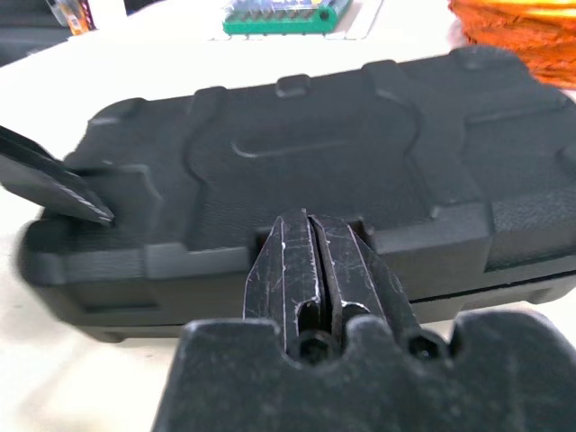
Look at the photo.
<question>Taking the spot at pixel (234, 176) as the reference, how far behind it is the spot at pixel (472, 29) in depth in centimetres? Leave out the unit.</question>
<answer>10.7</answer>
<question>Depth-wise, which is further back, the spot at pixel (309, 125) or the spot at pixel (268, 265)?</question>
<answer>spot at pixel (309, 125)</answer>
<question>Find how much deeper the spot at pixel (138, 337) is than the spot at pixel (391, 323) in this image. [centimetres] Leave out the unit.</question>
<answer>9.8</answer>
<question>depth of the spot at pixel (521, 15)
[centimetres] Leave out the unit.</question>
<answer>22.2</answer>
